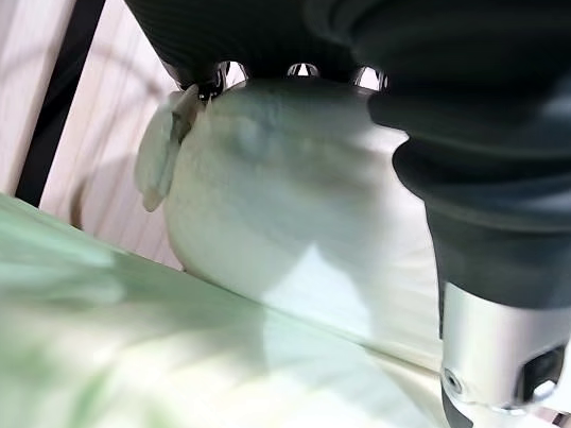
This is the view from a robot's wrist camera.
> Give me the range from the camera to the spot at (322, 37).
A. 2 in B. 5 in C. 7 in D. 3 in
D
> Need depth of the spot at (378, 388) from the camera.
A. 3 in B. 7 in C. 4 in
C
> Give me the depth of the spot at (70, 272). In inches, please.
3 in.
